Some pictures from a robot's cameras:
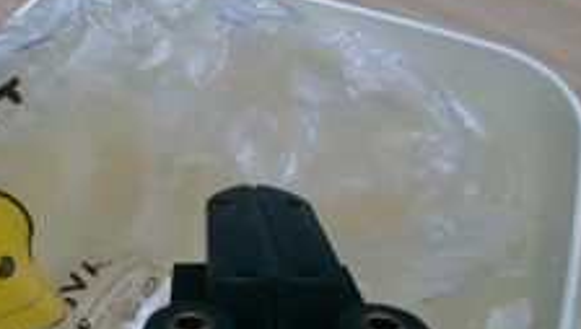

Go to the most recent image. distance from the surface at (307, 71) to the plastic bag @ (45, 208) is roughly 92 millimeters
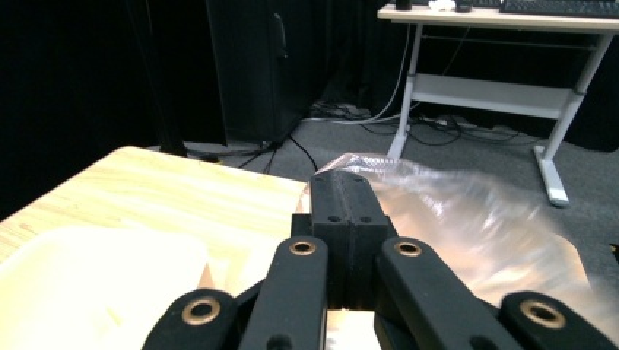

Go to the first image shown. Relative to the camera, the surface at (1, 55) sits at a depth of 142 millimeters.
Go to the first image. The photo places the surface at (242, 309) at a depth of 78 millimeters.
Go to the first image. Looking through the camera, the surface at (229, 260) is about 85 millimeters away.
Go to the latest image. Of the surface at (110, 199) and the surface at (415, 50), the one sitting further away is the surface at (415, 50).
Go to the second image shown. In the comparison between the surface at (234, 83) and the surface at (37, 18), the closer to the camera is the surface at (37, 18).
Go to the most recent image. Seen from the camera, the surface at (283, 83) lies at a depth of 1627 millimeters.
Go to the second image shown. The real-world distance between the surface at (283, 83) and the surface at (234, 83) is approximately 253 millimeters.
